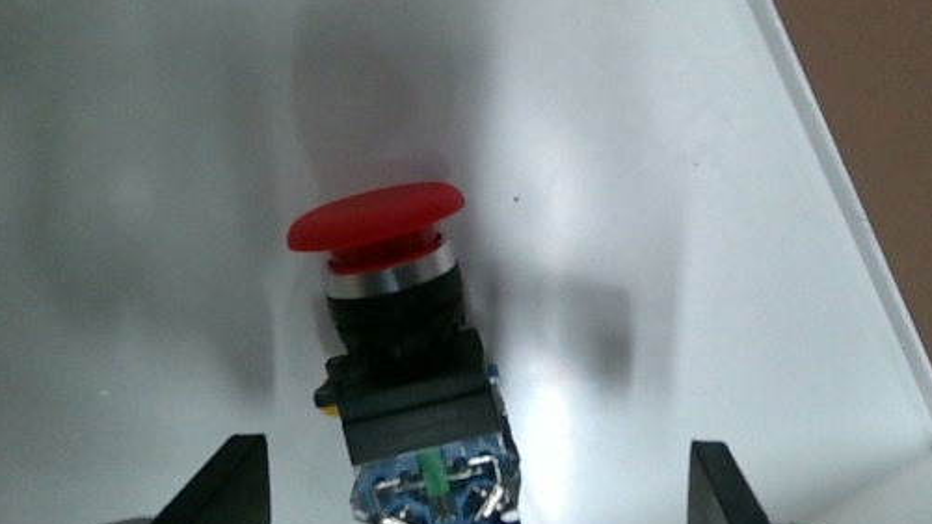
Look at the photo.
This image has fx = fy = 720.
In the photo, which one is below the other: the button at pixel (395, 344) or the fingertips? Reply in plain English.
The fingertips appear below the button at pixel (395, 344) in the photo.
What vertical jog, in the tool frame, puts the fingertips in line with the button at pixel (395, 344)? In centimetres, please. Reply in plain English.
Around 2.8 cm up, I think.
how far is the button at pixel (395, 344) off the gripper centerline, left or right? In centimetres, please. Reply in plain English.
1.9 cm left, roughly.
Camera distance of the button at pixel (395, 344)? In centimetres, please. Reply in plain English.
It's roughly 15.7 cm from the lens.
